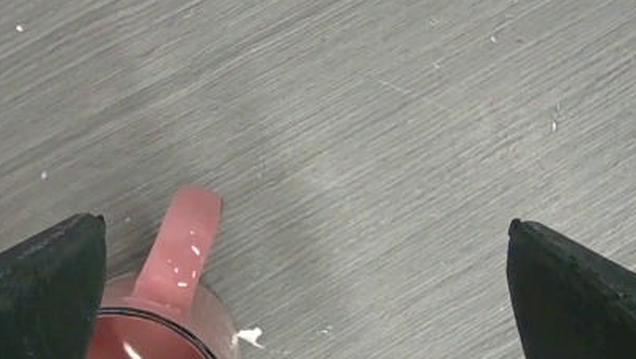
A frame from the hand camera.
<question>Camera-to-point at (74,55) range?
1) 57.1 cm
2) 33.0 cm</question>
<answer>2</answer>
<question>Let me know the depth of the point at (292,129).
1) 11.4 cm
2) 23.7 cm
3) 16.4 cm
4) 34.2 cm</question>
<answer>4</answer>
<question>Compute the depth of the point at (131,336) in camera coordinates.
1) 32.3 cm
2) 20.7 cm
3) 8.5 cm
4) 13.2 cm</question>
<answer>1</answer>
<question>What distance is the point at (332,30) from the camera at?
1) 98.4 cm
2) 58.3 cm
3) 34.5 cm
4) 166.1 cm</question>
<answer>3</answer>
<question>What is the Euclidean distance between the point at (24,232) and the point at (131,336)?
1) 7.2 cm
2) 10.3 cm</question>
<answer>1</answer>
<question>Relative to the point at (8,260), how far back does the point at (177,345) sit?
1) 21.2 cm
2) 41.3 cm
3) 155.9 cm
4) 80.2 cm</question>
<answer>1</answer>
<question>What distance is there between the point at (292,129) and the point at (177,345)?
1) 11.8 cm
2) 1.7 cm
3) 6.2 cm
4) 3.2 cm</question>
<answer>1</answer>
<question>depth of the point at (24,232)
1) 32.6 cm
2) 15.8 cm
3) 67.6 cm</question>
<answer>1</answer>
